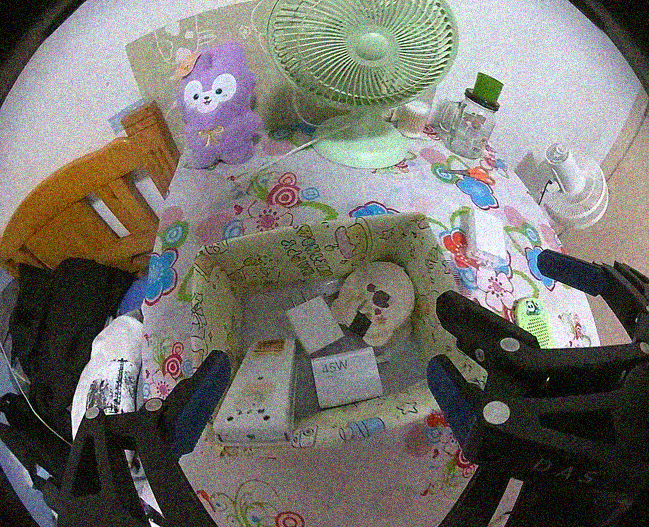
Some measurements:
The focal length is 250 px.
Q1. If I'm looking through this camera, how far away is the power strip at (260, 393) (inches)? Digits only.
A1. 5.8

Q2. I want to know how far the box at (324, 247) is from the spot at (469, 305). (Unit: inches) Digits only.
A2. 5.6

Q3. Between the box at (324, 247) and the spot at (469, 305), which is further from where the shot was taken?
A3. box at (324, 247)

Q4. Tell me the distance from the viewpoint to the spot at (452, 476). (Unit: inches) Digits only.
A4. 7.1

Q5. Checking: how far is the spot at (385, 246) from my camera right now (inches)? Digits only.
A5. 9.0

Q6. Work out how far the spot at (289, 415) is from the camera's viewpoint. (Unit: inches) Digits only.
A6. 5.1

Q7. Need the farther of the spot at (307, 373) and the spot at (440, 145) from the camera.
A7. spot at (440, 145)

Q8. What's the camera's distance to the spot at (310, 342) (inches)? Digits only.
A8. 8.5

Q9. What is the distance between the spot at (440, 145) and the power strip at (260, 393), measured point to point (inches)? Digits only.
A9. 20.9

